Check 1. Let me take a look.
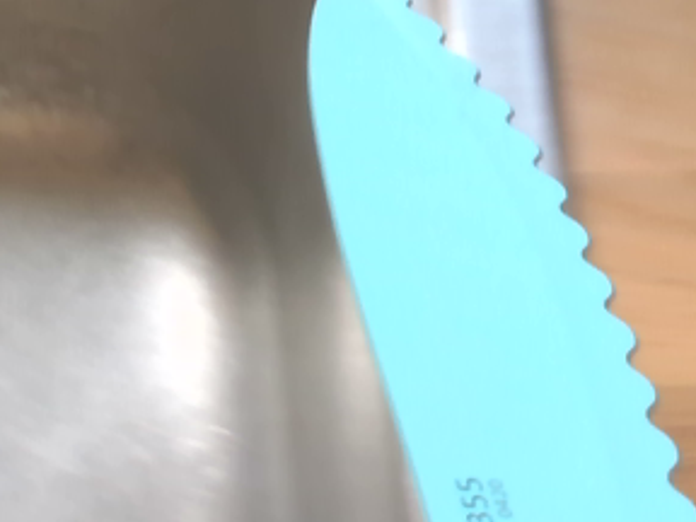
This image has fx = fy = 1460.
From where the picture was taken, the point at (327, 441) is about 17.4 in away.
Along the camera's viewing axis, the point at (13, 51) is 19.8 in out.
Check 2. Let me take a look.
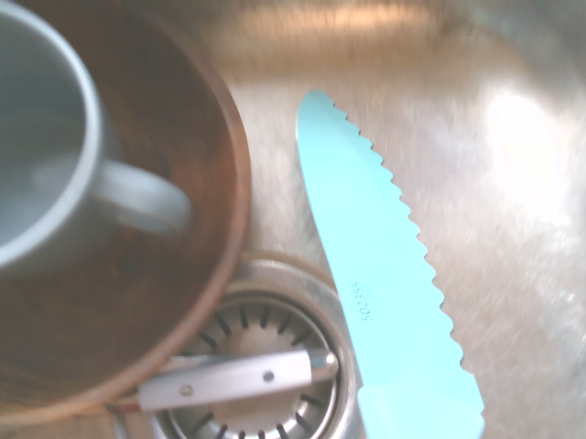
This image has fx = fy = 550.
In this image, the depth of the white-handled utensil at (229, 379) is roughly 9.3 in.
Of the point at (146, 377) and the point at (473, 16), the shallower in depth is the point at (146, 377).
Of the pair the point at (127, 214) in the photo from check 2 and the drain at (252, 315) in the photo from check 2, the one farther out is the drain at (252, 315) in the photo from check 2.
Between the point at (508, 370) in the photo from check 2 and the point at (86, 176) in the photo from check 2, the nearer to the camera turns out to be the point at (86, 176) in the photo from check 2.
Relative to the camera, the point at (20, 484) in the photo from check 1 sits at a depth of 19.3 in.
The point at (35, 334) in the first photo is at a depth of 19.8 in.
